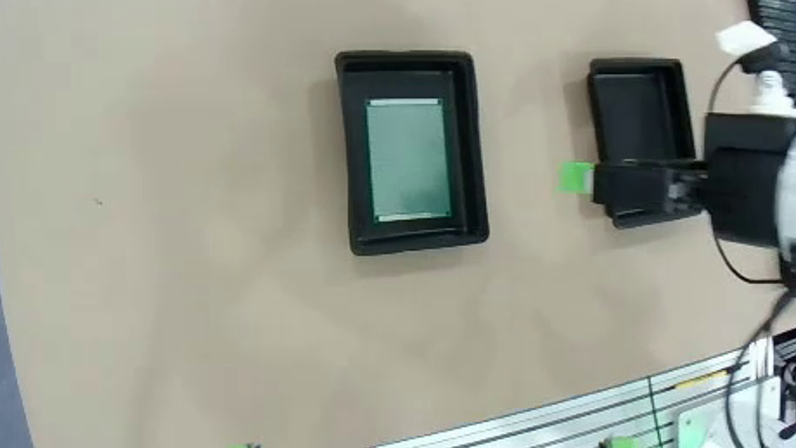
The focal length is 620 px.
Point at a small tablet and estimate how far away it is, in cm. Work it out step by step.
Location: (409, 101)
Opposite edges: (404, 53), (419, 248)
Apparent size = sqrt((419 - 404)**2 + (248 - 53)**2) = 196 px
Real size ~ 18.8 cm
Depth = focal length * real size / apparent size = 620 * 18.8 / 196 = 59.5 cm
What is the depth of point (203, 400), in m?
0.555
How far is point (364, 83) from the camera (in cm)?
58.7
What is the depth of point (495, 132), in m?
0.637
